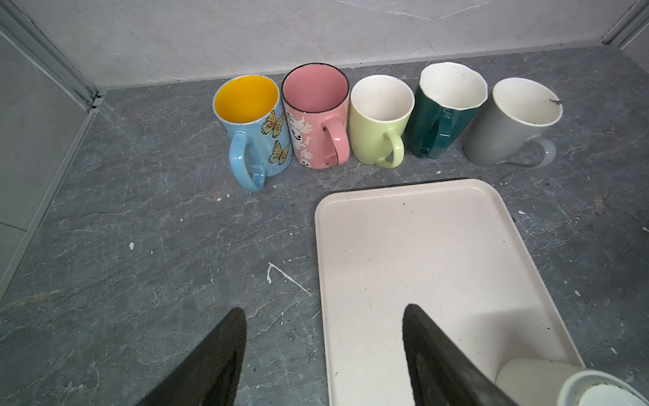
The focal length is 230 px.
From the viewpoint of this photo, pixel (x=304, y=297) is 28.6 cm away.
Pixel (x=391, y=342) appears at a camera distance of 26.0 cm.
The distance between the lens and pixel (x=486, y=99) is 30.5 cm.
